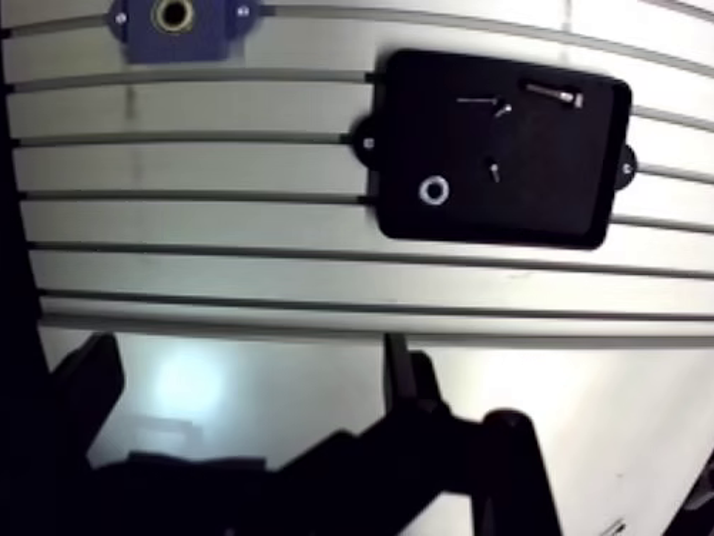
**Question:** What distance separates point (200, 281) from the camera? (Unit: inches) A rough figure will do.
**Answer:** Roughly 19 inches.

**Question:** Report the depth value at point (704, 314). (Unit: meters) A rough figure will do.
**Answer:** Roughly 0.50 meters.

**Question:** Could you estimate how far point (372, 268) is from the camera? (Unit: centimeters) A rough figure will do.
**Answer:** Roughly 47 centimeters.

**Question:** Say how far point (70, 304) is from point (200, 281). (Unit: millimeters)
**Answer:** Roughly 142 millimeters.

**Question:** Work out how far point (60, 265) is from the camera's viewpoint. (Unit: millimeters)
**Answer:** Roughly 460 millimeters.

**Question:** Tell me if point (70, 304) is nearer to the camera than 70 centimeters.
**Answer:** Yes.

